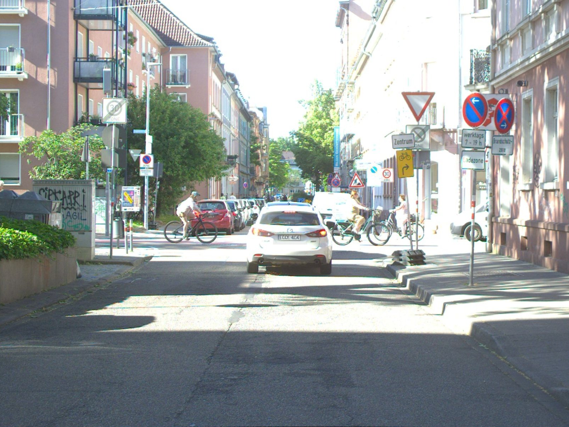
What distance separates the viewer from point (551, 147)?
24.6 meters

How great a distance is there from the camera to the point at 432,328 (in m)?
15.2

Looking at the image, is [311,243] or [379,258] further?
[379,258]

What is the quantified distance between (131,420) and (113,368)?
115 inches

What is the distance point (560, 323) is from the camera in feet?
46.8

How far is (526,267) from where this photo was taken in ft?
79.1

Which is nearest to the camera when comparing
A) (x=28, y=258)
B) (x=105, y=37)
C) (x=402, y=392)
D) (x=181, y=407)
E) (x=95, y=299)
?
(x=181, y=407)

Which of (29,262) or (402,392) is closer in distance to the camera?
(402,392)

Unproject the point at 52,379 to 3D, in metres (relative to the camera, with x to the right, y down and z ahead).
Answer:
(-2.04, 1.45, 10.76)

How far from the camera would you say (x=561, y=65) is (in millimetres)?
23597

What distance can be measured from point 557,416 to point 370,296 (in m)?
11.6

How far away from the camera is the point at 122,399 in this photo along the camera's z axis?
31.7 ft

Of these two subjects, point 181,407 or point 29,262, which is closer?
point 181,407

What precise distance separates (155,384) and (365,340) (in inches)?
164

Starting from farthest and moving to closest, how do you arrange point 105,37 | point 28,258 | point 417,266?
point 105,37 → point 417,266 → point 28,258

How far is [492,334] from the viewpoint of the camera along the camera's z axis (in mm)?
13672

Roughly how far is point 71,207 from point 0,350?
471 inches

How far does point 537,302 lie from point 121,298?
6.89 m

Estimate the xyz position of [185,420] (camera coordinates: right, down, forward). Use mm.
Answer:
(-701, 1448, 8609)

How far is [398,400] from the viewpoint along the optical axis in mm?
9591

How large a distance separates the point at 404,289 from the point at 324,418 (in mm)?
13861

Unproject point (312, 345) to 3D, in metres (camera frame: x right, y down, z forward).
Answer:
(0.31, 1.43, 13.36)

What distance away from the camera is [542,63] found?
2492cm
